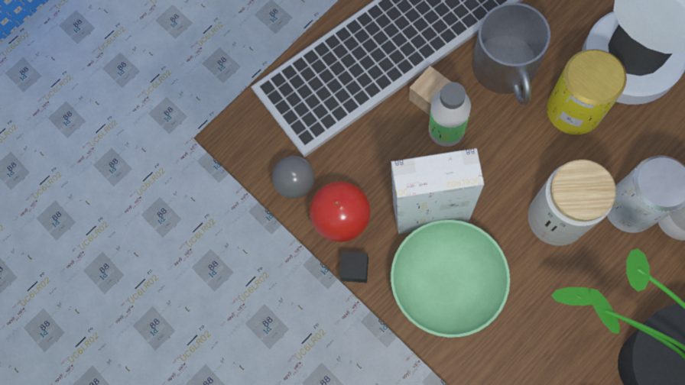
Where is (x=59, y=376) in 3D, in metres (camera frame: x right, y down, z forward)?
(-0.715, 0.464, 1.705)

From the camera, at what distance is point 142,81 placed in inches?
75.19

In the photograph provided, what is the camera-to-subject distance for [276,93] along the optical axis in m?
0.946

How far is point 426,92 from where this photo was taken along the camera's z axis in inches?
35.47

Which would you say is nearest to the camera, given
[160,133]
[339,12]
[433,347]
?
[433,347]

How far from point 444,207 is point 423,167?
8.5cm

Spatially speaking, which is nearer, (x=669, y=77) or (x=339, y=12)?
(x=669, y=77)

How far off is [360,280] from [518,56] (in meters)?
0.386

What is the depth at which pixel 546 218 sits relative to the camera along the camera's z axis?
79.6 centimetres

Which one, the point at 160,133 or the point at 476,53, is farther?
the point at 160,133

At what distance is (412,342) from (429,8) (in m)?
0.466

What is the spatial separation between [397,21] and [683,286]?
0.515 meters

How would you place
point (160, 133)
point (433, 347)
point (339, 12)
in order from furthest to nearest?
point (160, 133)
point (339, 12)
point (433, 347)

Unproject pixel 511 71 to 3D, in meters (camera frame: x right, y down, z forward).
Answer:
(0.218, -0.156, 0.868)

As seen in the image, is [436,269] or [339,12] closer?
[436,269]

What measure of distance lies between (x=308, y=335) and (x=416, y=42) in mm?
943

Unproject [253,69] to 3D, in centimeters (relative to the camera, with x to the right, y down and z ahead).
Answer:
(-24.9, -34.4, 189.0)

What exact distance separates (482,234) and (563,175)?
0.130 meters

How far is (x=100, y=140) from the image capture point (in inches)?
73.69

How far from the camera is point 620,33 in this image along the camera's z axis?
33.57 inches

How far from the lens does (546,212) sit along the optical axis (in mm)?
787

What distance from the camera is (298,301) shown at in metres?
1.704

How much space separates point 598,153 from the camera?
90.1 cm
